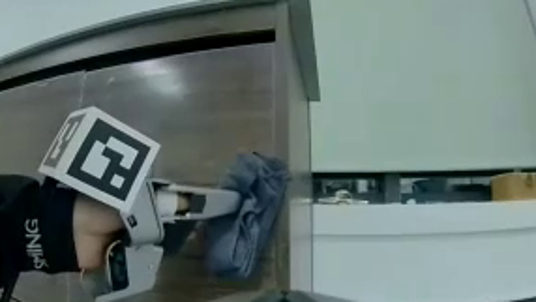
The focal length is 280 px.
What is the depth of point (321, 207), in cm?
88.7
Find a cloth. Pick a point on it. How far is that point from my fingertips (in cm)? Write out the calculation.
Where the fingertips would meet: at (271, 284), depth ~ 10.7 cm
Cloth: at (237, 239), depth ~ 29.8 cm
Ahead = object depth - fingertip depth = 29.8 - 10.7 = 19.1 cm
Right of the fingertips ~ -5.0 cm
Down from the fingertips ~ 4.2 cm
Straight-line distance = sqrt(ahead**2 + right**2 + down**2) = sqrt(19.1**2 + (-5.0)**2 + 4.2**2) = 20.2 cm
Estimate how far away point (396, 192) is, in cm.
104.1
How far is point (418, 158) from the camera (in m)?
1.031
